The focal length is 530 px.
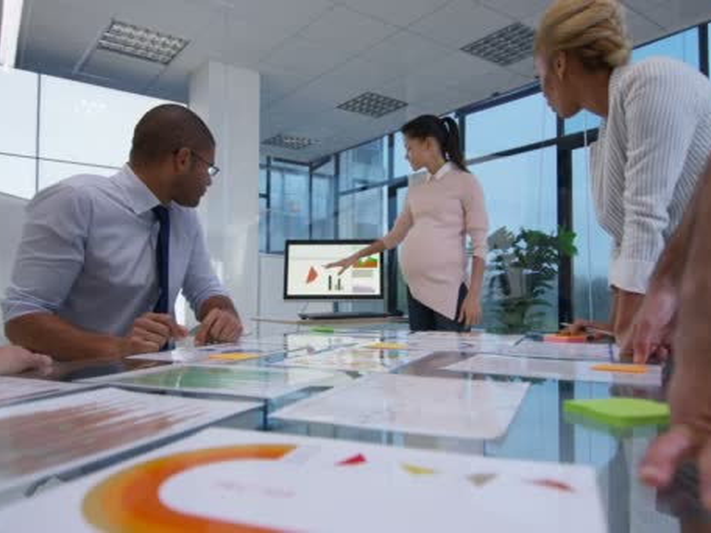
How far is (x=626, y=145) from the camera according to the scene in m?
1.21

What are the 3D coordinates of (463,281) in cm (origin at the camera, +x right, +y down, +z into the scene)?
(49, 7, 237)

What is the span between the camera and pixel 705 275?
332 millimetres

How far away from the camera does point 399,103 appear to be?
5.31m

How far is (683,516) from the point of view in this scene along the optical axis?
31 cm

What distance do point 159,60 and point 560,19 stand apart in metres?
3.95

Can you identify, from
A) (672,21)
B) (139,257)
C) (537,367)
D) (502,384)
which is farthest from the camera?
(672,21)

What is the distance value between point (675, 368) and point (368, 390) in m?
0.36

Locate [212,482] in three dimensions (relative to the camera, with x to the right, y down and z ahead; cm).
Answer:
(-9, 13, 32)

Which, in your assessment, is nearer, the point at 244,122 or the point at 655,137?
the point at 655,137

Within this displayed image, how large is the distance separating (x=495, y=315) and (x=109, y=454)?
384 cm

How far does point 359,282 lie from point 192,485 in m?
3.29

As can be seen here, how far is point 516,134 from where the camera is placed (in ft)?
15.9

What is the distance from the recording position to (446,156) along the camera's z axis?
96.4 inches

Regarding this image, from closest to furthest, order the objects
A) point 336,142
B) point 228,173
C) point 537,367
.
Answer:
point 537,367, point 228,173, point 336,142

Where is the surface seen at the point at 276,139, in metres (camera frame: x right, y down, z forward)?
(-0.95, -1.54, 6.40)

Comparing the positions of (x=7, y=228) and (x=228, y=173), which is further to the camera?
(x=228, y=173)

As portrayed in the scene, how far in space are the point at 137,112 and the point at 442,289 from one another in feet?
11.2

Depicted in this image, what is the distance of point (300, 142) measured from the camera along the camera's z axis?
651cm

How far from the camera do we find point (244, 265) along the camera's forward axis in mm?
4639

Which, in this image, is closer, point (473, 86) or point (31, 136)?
point (31, 136)

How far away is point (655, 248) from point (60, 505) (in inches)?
45.2

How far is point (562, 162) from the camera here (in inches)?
174
